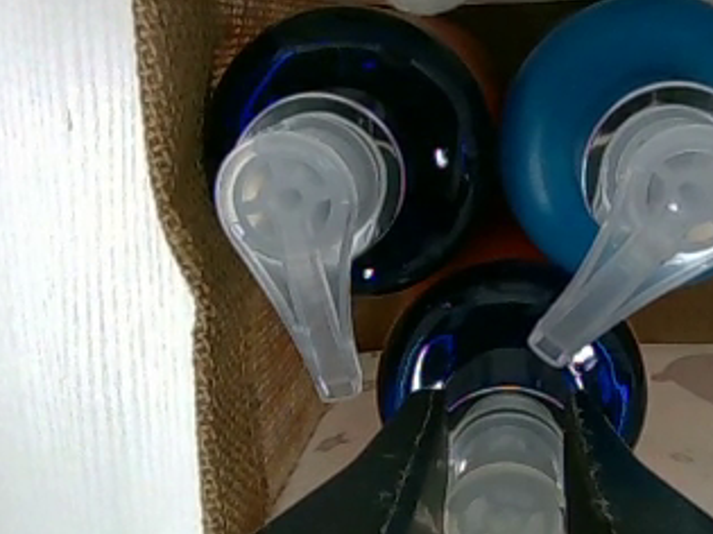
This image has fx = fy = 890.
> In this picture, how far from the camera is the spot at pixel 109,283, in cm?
Approximately 33.4cm.
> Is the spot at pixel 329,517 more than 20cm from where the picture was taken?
no
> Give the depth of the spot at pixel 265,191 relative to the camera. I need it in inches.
The spot at pixel 265,191 sits about 5.1in away.
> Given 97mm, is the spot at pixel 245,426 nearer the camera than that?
no
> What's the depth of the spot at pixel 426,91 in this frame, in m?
The camera is 0.162m from the spot at pixel 426,91.
